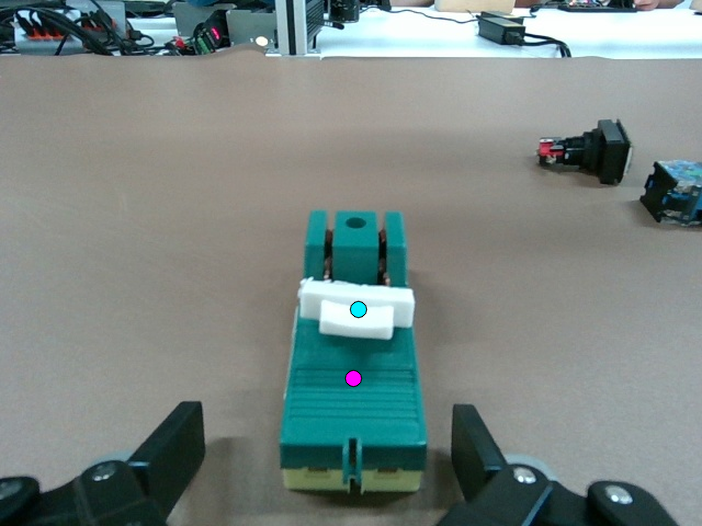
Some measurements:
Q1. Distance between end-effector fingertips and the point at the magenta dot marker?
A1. Approximately 3.8 centimetres.

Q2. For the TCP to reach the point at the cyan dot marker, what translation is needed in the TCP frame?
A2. Right: 1.2 centimetres, then up: 5.1 centimetres, then back: 2.1 centimetres.

